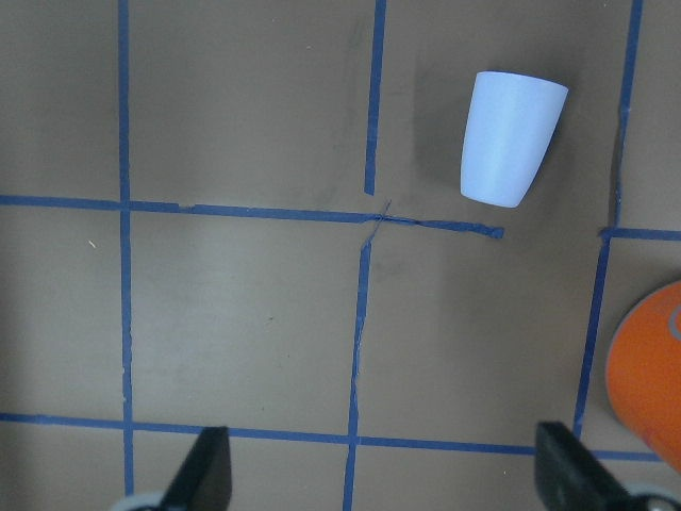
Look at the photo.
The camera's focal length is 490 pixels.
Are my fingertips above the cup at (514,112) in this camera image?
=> no
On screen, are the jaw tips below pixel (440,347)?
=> yes
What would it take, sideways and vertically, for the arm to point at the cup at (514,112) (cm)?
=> right 12.7 centimetres, then up 15.0 centimetres
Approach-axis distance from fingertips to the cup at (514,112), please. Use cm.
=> 26.4 centimetres
